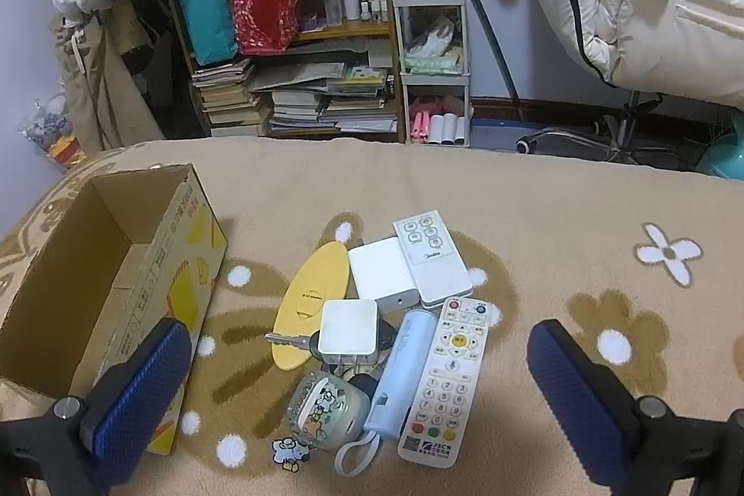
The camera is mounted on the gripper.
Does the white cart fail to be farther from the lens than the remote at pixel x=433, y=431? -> no
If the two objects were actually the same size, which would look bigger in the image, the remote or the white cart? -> the remote
